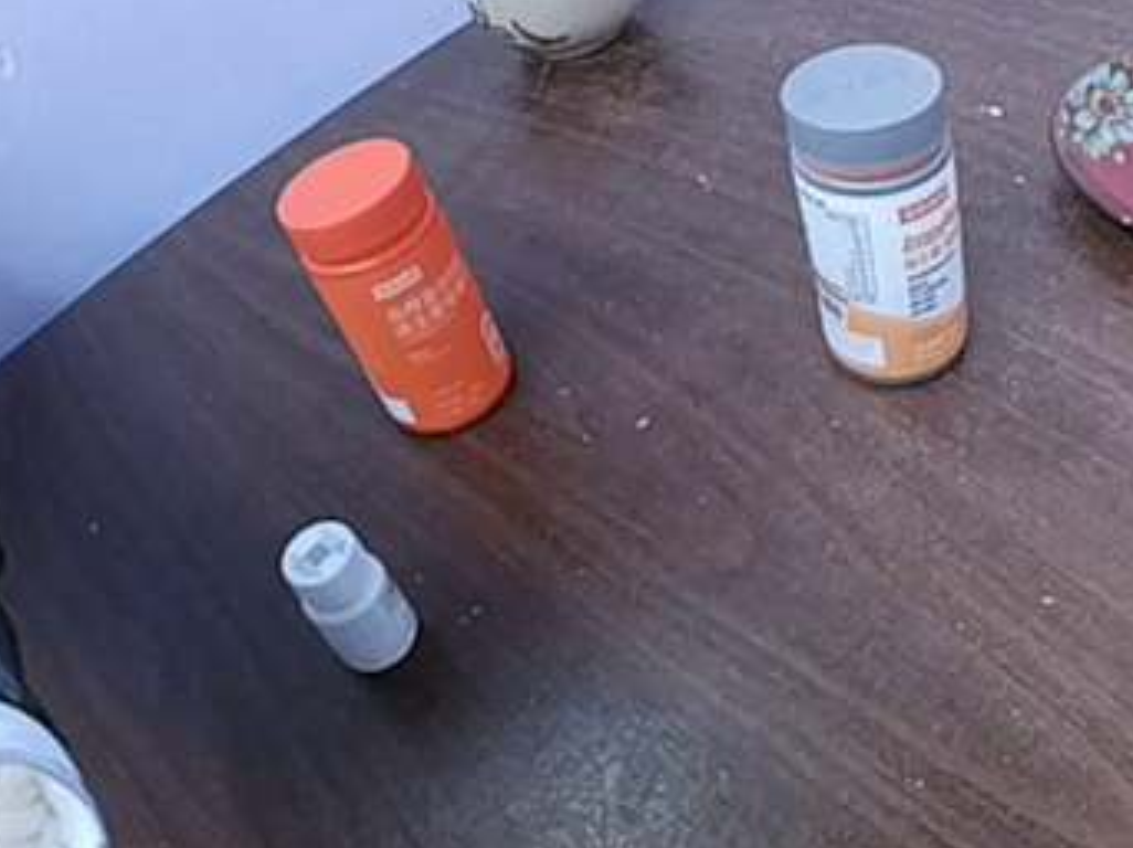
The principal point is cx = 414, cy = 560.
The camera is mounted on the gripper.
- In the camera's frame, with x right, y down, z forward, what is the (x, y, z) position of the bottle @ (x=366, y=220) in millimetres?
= [-16, -112, 364]
